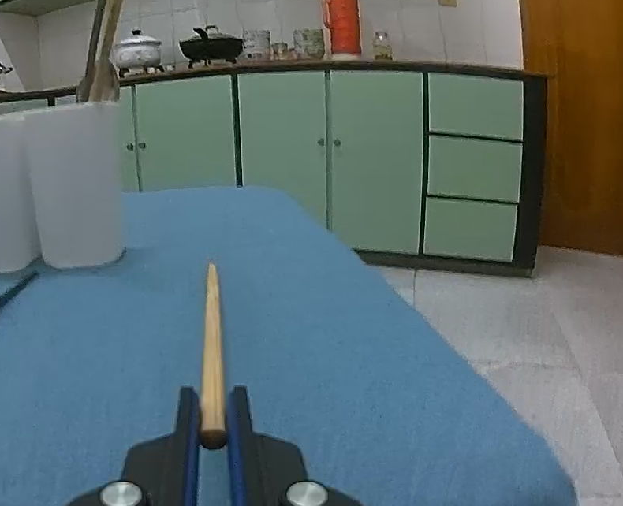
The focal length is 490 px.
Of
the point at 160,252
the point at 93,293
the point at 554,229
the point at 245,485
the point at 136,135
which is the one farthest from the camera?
the point at 554,229

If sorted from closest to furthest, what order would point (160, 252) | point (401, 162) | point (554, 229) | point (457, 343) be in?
point (160, 252), point (457, 343), point (401, 162), point (554, 229)

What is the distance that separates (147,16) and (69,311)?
2567 mm

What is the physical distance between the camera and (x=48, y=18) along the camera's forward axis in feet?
7.932

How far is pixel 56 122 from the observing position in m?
0.304

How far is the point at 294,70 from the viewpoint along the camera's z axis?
175.8cm

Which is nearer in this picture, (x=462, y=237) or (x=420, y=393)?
(x=420, y=393)

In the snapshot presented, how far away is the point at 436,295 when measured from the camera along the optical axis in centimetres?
164.5

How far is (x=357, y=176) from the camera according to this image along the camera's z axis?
1.834m

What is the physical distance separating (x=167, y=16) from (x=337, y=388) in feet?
8.544

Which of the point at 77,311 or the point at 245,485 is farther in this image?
the point at 77,311

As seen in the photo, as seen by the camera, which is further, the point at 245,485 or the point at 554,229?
the point at 554,229

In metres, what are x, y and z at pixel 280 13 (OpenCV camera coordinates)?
(-0.107, -1.193, 2.205)

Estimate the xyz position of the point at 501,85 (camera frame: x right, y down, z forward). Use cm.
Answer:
(72.0, -61.2, 161.6)

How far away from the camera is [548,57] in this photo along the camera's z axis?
6.578ft

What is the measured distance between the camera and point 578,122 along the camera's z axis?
2.072 metres

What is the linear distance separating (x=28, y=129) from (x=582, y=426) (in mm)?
1150

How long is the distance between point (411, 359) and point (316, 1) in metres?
2.314

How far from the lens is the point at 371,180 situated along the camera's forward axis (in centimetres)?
182.7

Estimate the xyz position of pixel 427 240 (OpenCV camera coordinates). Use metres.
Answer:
(0.452, -0.051, 1.850)

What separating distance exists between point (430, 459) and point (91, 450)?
12.3 centimetres

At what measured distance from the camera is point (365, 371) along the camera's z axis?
214 millimetres

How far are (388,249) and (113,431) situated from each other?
5.822 feet
